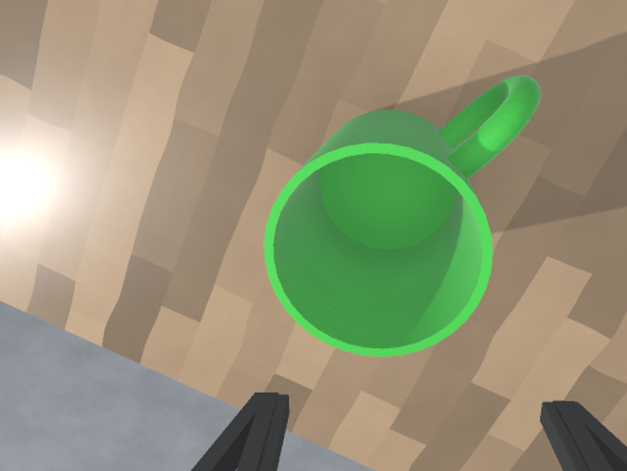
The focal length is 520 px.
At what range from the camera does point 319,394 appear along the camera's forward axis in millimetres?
292

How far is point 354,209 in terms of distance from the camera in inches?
9.79

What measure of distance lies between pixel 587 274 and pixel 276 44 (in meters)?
0.182

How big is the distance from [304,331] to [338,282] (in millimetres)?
82

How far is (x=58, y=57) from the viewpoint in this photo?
254mm

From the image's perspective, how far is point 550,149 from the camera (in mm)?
227

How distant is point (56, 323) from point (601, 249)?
29.4 cm

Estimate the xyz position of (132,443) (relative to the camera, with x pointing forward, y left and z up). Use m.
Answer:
(0.664, 0.223, -0.257)

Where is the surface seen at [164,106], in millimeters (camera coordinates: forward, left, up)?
(253, 72, 62)

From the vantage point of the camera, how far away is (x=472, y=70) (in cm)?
22.2

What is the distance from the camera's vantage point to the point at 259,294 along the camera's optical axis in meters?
0.278

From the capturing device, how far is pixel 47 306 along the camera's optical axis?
304mm

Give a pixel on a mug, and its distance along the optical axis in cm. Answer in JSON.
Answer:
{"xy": [392, 225], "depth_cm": 24.8}

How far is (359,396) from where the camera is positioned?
0.945 feet

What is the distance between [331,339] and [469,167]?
0.070 m
